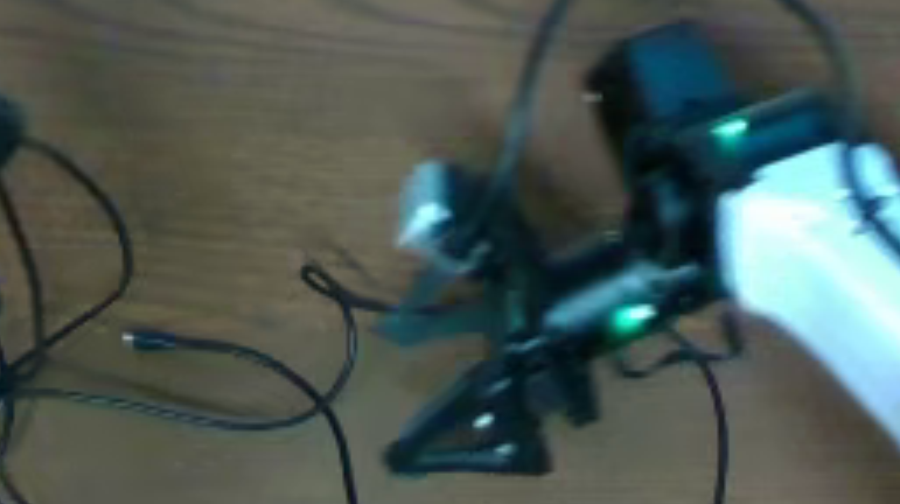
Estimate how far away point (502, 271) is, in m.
0.830
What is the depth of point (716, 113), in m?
0.724
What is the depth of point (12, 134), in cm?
54.9
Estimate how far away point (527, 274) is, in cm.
76.4
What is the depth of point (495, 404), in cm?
73.0
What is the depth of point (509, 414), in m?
0.735
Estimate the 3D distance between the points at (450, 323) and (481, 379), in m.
0.126
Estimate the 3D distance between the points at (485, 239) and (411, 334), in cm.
6.5
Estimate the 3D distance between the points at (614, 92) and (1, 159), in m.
0.322
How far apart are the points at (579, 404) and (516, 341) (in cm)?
4.9
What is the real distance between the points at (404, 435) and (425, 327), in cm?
10.2
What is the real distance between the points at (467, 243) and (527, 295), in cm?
7.6
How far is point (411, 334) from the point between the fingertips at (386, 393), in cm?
4.9
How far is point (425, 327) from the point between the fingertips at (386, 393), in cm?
5.3
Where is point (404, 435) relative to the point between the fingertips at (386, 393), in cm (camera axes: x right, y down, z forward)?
0.7, 2.1, -5.1
